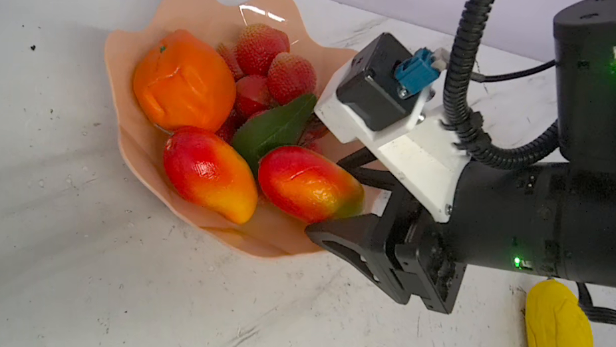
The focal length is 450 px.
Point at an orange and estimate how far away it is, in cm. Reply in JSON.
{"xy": [182, 80], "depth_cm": 31.3}
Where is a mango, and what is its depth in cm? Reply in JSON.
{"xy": [310, 188], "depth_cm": 30.7}
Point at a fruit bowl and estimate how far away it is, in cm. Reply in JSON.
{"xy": [271, 236], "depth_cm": 34.0}
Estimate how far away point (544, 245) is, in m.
0.216
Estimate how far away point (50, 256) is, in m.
0.311
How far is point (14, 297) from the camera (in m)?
0.292
